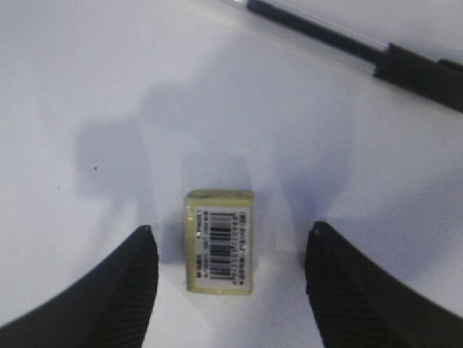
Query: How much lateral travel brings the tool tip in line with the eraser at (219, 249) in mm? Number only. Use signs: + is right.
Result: -3
